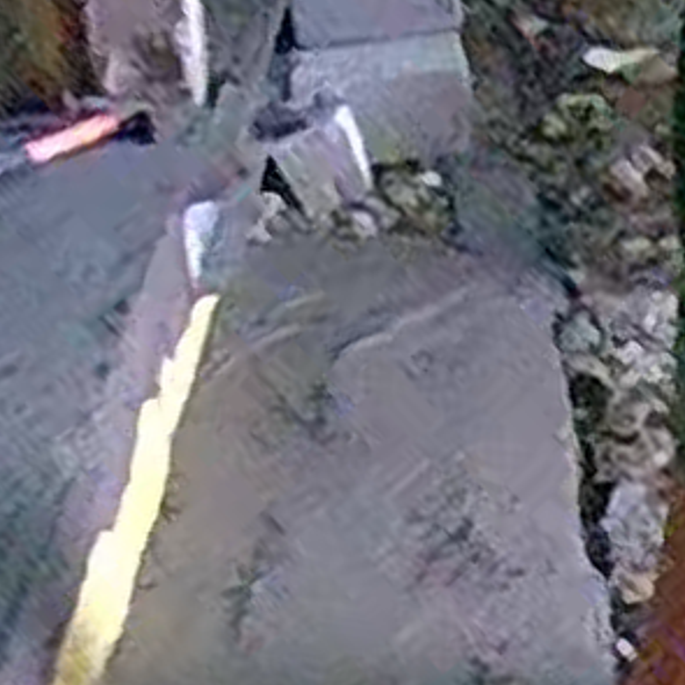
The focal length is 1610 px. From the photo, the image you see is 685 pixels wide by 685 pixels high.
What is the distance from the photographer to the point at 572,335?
51.94 inches

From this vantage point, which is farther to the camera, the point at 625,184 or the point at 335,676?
the point at 625,184

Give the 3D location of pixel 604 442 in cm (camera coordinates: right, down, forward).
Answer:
(18.3, 6.9, 111.5)

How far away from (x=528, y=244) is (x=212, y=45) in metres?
0.351

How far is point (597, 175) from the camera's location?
166.3 cm

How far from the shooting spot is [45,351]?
930mm

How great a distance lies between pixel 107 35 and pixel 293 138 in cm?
24.3

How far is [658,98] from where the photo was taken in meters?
1.798

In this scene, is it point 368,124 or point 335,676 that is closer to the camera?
point 335,676

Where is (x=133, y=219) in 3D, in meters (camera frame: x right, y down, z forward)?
(-0.146, -0.085, 1.155)

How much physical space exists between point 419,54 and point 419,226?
15.26 inches

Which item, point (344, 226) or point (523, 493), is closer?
point (523, 493)

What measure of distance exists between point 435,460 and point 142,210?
28.7cm

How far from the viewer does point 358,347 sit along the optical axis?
1273 millimetres

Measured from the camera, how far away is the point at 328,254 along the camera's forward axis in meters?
1.493

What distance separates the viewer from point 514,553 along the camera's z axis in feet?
3.228

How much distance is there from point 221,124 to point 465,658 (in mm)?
677

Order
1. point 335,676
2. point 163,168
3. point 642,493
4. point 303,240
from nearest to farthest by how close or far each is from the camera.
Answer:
point 335,676
point 642,493
point 163,168
point 303,240

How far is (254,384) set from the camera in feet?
3.934

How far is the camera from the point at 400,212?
1.574 meters

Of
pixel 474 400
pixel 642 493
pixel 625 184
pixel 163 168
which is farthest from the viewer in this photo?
pixel 625 184

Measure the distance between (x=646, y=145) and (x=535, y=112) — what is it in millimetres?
270

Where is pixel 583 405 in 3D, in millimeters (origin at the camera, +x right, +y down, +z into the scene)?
(175, 45, 1165)
